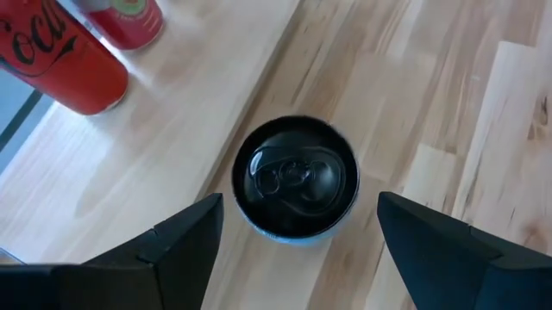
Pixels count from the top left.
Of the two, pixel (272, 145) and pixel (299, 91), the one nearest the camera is pixel (272, 145).
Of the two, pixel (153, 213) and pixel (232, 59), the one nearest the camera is pixel (153, 213).
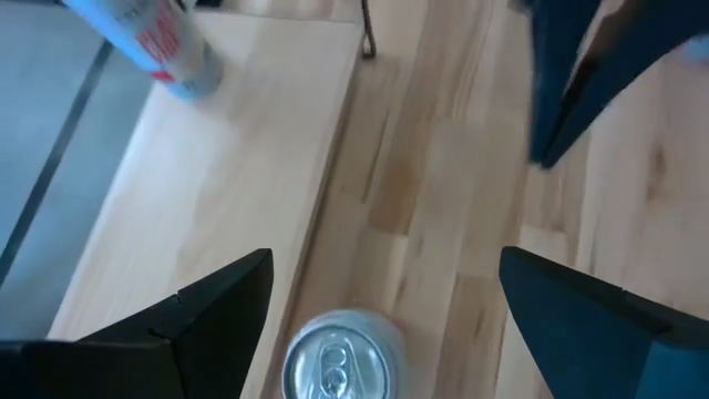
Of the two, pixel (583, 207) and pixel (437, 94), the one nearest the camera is pixel (583, 207).
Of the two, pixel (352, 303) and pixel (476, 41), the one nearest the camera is pixel (352, 303).
